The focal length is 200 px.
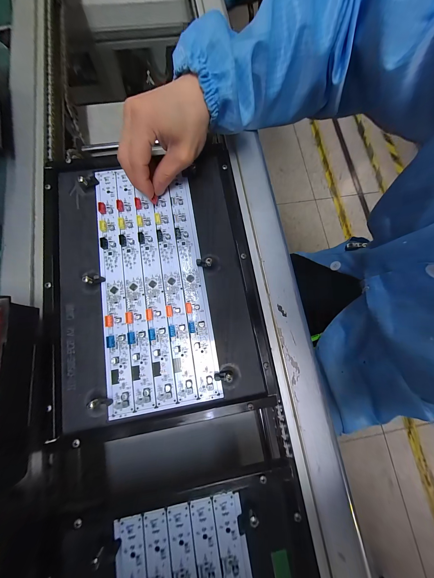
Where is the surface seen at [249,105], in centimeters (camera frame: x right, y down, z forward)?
(3.4, -19.5, 20.8)

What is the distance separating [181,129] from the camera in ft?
0.637

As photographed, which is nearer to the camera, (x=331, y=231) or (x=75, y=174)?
(x=75, y=174)

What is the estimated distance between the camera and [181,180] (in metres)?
0.261

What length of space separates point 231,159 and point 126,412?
1.100 ft

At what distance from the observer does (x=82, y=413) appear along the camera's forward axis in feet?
0.660

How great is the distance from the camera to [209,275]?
0.785 ft

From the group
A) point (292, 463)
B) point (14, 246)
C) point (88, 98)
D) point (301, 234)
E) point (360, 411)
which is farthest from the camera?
point (301, 234)

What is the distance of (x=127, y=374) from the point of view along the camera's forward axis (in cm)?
21.2

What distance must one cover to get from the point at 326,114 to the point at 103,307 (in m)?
0.409

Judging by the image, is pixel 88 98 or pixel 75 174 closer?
pixel 75 174

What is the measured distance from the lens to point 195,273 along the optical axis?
0.238m

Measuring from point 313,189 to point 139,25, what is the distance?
0.988 meters

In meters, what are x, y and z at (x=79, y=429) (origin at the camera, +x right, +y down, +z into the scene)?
(-0.139, 0.142, 0.197)

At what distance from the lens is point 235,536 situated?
0.186 meters

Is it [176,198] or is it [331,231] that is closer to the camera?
[176,198]

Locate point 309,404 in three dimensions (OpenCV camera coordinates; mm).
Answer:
(96, 120, 205)

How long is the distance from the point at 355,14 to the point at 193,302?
34.1 centimetres

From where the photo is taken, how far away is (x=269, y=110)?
0.796 feet

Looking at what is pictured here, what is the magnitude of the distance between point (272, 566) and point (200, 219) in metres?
0.365

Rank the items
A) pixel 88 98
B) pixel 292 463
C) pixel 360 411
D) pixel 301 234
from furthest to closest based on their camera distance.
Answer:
pixel 301 234
pixel 88 98
pixel 360 411
pixel 292 463

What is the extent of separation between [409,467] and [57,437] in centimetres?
136.8

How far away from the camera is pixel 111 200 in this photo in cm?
25.4
